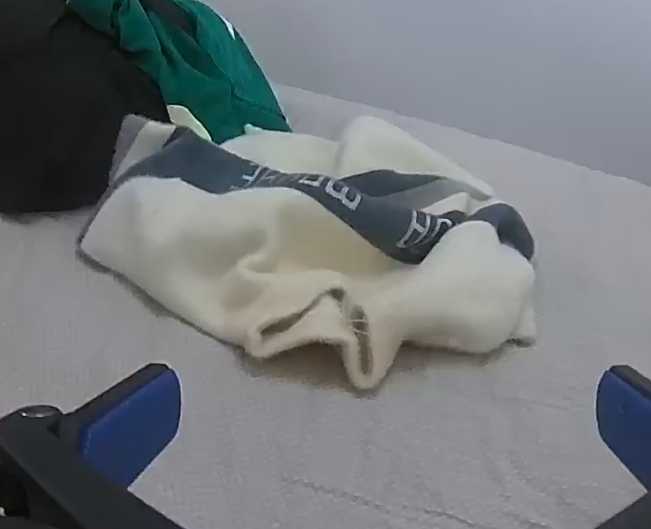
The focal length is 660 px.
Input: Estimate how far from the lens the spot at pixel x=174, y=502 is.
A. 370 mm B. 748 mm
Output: A
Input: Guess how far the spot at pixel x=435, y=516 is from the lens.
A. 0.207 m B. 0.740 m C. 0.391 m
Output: C
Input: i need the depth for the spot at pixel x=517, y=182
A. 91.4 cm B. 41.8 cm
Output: A
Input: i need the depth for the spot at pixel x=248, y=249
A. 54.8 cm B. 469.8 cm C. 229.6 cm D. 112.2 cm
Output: A
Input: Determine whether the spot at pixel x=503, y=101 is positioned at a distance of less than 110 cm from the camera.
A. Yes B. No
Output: B
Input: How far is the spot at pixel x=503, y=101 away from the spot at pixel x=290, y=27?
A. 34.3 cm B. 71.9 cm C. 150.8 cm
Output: B
